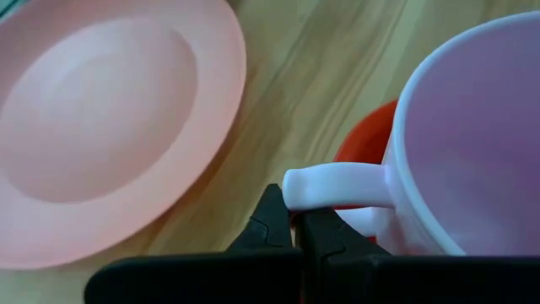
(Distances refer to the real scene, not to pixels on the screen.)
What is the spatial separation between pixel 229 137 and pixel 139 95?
3.35 inches

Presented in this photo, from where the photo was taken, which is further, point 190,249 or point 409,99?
point 190,249

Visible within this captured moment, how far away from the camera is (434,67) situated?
0.089m

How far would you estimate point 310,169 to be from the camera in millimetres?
89

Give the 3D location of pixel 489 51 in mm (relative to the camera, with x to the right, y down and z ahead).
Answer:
(75, -35, 93)

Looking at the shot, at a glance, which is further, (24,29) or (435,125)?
(24,29)

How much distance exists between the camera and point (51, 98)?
0.732ft

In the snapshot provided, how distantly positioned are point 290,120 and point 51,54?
229 mm

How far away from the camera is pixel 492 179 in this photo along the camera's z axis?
133 millimetres

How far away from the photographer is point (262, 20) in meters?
0.225

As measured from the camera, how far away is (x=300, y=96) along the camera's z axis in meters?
0.191

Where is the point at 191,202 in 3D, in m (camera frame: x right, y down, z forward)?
(-0.051, 0.030, 0.173)

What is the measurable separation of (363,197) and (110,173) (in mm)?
175

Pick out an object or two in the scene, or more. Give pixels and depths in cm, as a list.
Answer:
- pink plate (110, 118): 20.7 cm

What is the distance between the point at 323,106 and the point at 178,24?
14.9cm

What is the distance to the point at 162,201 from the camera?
161 mm

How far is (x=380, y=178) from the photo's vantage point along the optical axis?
3.38 inches

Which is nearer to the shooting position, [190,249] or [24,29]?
[190,249]
